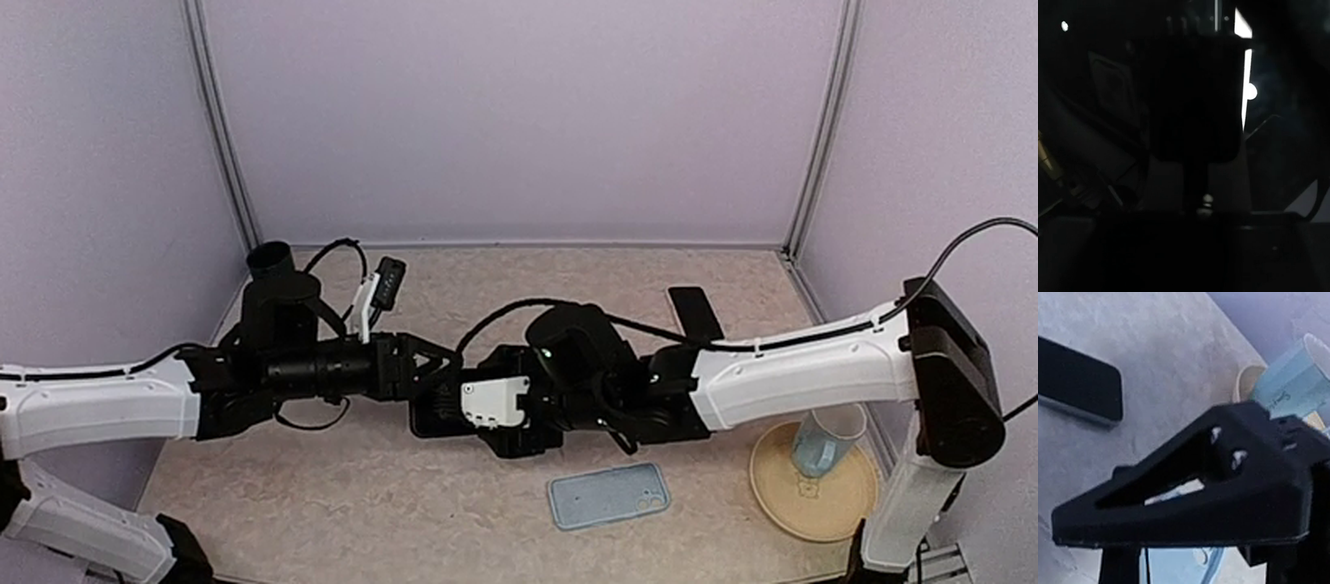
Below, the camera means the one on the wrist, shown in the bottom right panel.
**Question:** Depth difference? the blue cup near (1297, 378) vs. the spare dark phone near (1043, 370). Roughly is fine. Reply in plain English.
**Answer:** The offset in depth of the blue cup near (1297, 378) relative to the spare dark phone near (1043, 370) is 146 millimeters.

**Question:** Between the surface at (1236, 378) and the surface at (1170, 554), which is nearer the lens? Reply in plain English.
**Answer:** Between the surface at (1236, 378) and the surface at (1170, 554), the nearer to the camera turns out to be the surface at (1170, 554).

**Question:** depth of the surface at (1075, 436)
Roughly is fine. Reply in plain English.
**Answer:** Along the camera's viewing axis, the surface at (1075, 436) is 383 millimeters out.

